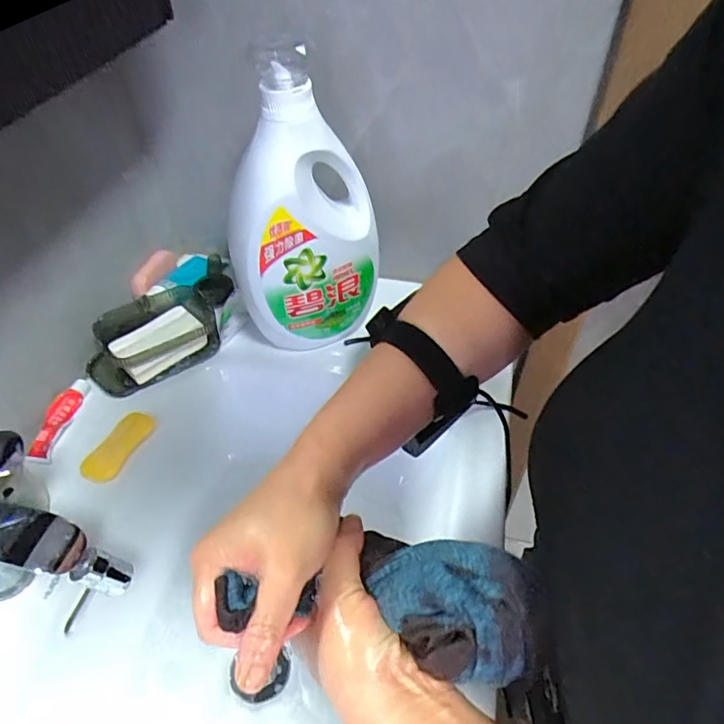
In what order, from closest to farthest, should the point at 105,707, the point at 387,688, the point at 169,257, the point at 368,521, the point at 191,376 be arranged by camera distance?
the point at 387,688, the point at 105,707, the point at 368,521, the point at 191,376, the point at 169,257

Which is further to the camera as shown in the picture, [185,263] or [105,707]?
[185,263]

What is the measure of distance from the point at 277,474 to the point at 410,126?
1.688ft

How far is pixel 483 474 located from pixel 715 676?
1.013 feet

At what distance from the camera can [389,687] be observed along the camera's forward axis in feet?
0.888

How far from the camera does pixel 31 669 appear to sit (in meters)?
0.461

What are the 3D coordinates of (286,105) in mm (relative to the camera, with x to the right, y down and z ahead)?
(-69, -234, 471)

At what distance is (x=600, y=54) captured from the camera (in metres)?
0.496

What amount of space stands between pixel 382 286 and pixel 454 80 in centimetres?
27.5

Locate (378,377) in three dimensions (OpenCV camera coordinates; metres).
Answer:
(0.010, 0.010, 0.337)

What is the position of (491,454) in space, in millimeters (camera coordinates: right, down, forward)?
(135, 96, 538)

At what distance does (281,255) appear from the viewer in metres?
0.550

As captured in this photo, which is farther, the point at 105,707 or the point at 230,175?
the point at 230,175

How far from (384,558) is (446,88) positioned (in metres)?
0.580

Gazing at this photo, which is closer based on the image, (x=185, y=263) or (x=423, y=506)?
(x=423, y=506)

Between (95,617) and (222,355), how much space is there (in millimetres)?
316

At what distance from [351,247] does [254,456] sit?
300 mm

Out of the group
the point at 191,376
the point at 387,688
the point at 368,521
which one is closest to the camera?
the point at 387,688

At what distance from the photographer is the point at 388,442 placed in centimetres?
34.1

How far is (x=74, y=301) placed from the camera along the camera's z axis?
2.158 feet

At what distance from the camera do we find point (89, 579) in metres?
0.405

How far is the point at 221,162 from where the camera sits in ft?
2.372

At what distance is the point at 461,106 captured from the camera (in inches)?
26.91
